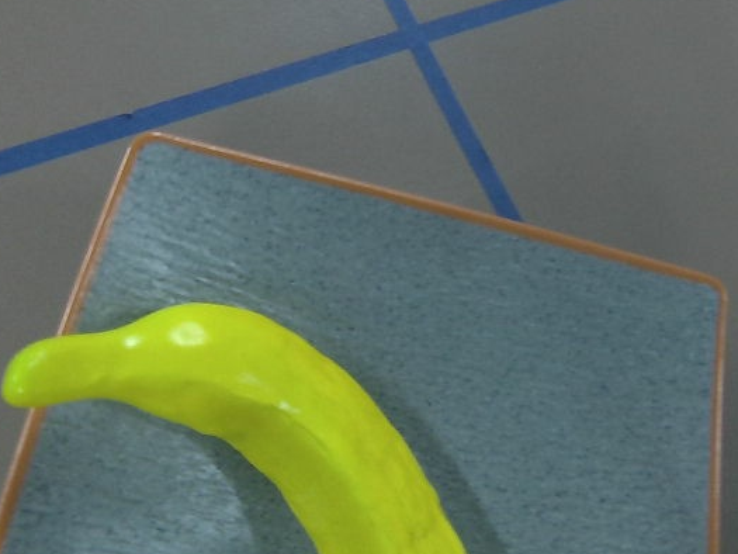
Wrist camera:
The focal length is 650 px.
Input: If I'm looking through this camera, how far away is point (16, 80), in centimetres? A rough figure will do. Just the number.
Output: 26
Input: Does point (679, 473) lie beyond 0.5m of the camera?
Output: no
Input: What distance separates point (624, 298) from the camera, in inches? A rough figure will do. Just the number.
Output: 9
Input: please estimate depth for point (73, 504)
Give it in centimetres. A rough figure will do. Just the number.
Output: 17
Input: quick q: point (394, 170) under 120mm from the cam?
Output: no
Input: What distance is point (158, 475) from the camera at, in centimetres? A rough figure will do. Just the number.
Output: 18
